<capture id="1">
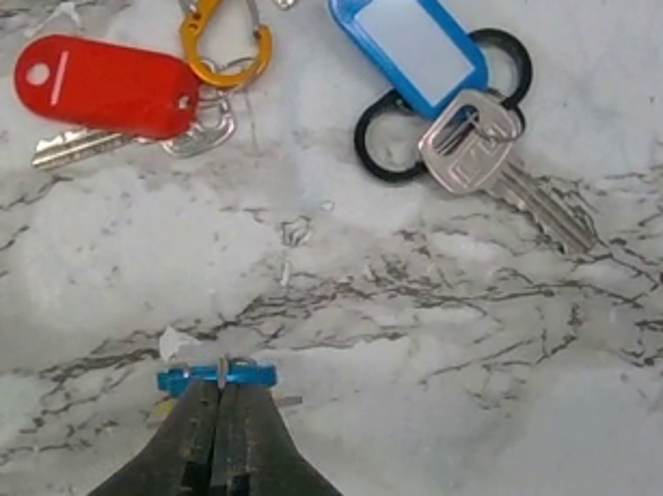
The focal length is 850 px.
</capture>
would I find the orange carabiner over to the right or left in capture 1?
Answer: left
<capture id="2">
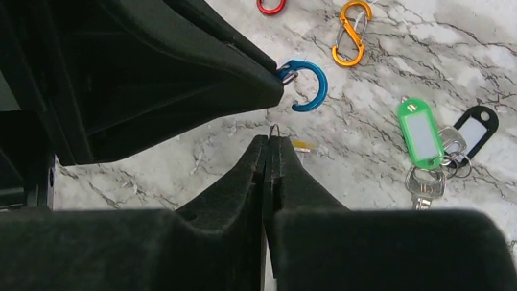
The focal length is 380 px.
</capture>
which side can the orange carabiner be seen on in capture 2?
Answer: right
